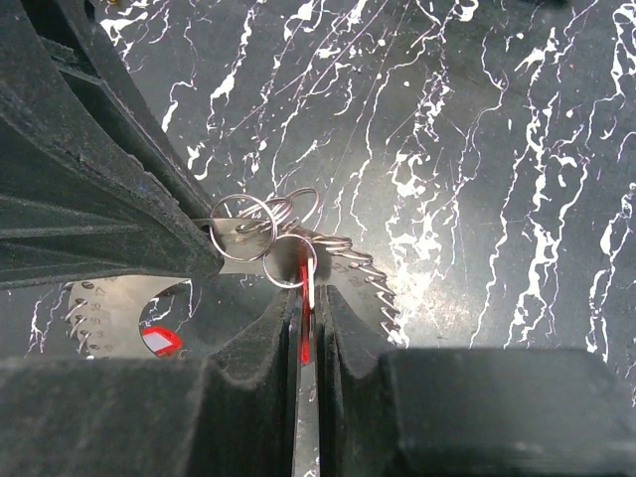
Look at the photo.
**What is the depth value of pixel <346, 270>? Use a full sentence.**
Seen from the camera, pixel <346, 270> lies at a depth of 16.1 cm.

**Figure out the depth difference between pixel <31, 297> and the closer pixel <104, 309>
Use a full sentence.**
The extra depth of pixel <31, 297> over pixel <104, 309> is 16.3 cm.

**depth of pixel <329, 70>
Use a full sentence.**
Pixel <329, 70> is at a depth of 36.5 cm.

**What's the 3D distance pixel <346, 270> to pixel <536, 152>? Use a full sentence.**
The distance from pixel <346, 270> to pixel <536, 152> is 28.5 cm.

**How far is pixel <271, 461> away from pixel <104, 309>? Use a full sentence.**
The direct distance between pixel <271, 461> and pixel <104, 309> works out to 12.3 cm.

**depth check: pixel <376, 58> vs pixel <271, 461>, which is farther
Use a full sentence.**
As for pixel <376, 58> and pixel <271, 461>, the farther away is pixel <376, 58>.

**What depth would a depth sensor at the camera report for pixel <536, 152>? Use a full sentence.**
Pixel <536, 152> lies at roughly 35.5 cm from the camera.

